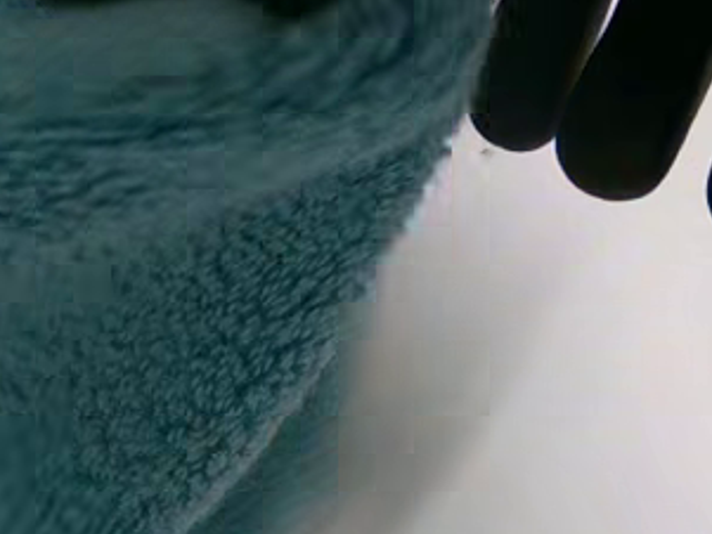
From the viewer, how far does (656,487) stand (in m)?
0.296

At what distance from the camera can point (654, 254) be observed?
0.354 meters

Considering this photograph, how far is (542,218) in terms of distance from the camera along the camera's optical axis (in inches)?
12.93

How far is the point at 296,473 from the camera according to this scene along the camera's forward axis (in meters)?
0.235

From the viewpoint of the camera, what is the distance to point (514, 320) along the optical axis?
29.8 cm

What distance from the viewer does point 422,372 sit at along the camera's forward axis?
0.883ft

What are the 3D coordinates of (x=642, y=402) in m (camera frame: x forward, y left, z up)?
(0.311, -0.097, -0.046)

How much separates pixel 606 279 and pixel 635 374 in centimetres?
3.7

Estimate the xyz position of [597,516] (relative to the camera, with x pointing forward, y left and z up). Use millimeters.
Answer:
(278, -73, -75)

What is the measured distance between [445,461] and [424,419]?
0.013m

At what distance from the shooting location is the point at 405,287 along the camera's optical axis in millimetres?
281

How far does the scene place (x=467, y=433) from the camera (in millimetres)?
267

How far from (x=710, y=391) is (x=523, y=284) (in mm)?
88

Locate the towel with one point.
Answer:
(17, 277)
